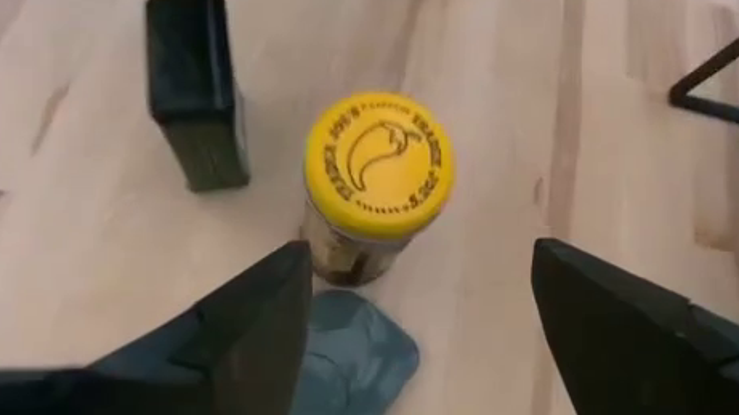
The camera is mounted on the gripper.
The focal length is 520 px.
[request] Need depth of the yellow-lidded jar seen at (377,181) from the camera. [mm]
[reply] It's roughly 151 millimeters from the lens.
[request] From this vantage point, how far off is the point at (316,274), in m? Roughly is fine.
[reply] Roughly 0.25 meters from the viewpoint.
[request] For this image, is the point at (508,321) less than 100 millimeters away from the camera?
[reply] no
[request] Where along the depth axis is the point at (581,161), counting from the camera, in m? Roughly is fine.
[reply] The depth is 0.29 meters.
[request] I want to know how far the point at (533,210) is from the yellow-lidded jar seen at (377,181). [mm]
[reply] roughly 153 millimeters
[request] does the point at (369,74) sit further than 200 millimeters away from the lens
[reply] yes
